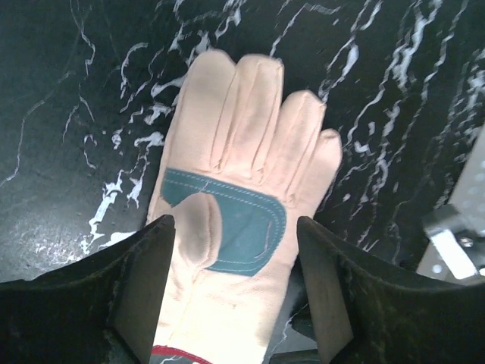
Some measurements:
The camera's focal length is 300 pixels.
Relative to the end effector, the red-trimmed cuff falls on the left.
With the gripper as reference, the cream glove sits to the right.
Measured from the camera, the red-trimmed cuff is 243 mm away.
In the pointing direction, the distance still to close between the jaws and the cream glove is 74 mm.
